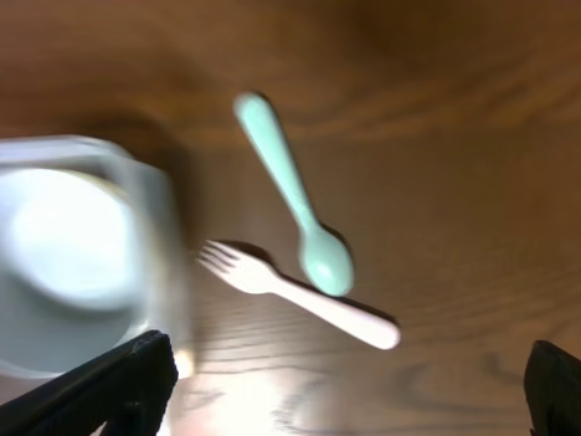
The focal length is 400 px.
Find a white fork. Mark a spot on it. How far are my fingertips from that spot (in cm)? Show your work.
Where the fingertips would meet: pixel (343, 370), depth ≈ 9.5 cm
White fork: pixel (243, 271), depth ≈ 29.8 cm
Ahead = object depth − fingertip depth = 29.8 − 9.5 = 20.3 cm
Right of the fingertips ≈ -7.4 cm
Down from the fingertips ≈ 0.2 cm
Distance = √(ahead² + right² + down²) = √(20.3² + (-7.4)² + 0.2²) = 21.6 cm
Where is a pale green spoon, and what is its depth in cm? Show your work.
Position in the image: (324, 256)
Edges: (238, 96), (343, 295)
Size in the image = √((343 − 238)² + (295 − 96)²) = 225 px
Real size ≈ 16.5 cm
Depth = focal length × real size / size in the image = 400 × 16.5 / 225 = 29.3 cm
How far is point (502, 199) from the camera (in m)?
0.31
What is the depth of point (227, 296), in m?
0.30
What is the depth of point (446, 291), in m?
0.32
